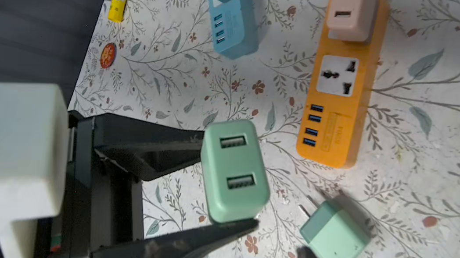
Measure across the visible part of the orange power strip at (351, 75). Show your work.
Actual size ≈ 5.4 cm
Endpoints: (314, 67), (373, 81)
Size in pixels = √((373 - 314)² + (81 - 67)²) = 61 px
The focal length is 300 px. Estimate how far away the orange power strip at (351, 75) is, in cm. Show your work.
Depth = focal length × actual size / size in pixels = 300 × 5.4 / 61 = 26.6 cm
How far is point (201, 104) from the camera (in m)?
0.42
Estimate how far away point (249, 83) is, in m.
0.37
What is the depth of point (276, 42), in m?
0.36
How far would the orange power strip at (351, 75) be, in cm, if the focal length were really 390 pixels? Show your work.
Depth = focal length × actual size / size in pixels = 390 × 5.4 / 61 = 34.5 cm
